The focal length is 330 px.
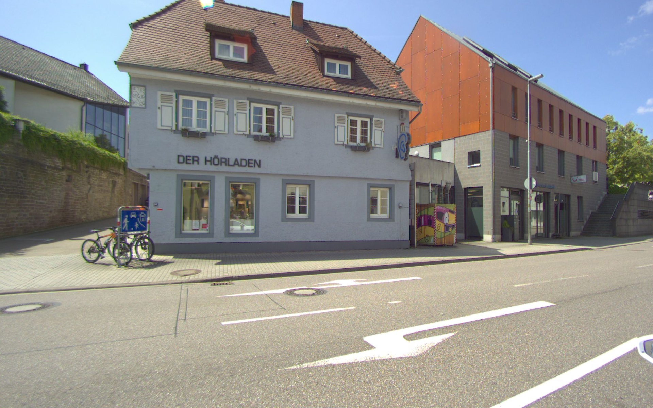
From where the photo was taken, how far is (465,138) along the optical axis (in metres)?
19.7

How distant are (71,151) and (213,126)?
1434 cm

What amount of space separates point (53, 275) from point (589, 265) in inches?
574

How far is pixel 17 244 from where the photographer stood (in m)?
12.7

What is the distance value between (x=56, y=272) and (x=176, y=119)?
5.50 meters

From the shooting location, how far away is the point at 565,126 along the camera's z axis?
24.9 m

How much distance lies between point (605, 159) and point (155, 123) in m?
40.0

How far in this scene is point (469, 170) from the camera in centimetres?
1957

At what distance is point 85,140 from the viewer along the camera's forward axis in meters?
21.9

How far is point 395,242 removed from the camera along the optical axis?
1378 cm

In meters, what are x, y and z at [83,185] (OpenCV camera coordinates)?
(-15.82, -1.28, 21.61)

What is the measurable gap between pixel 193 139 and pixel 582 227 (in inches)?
1113

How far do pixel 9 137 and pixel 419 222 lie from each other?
1917cm

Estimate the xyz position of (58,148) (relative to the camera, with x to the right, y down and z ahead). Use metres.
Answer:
(-15.20, -3.14, 18.82)

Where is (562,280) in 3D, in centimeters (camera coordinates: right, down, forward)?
(524, 159, 752)

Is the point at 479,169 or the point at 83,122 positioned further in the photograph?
the point at 83,122

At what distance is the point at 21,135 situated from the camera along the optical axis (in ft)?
52.2

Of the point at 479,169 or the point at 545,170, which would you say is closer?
the point at 479,169

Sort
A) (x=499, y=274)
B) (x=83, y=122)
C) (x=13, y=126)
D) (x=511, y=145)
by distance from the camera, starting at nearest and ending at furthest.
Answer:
(x=499, y=274) < (x=13, y=126) < (x=511, y=145) < (x=83, y=122)

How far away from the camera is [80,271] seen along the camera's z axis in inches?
330

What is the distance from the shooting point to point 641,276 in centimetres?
789

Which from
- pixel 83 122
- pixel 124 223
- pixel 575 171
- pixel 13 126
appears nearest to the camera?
pixel 124 223

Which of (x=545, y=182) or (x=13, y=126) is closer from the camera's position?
(x=13, y=126)
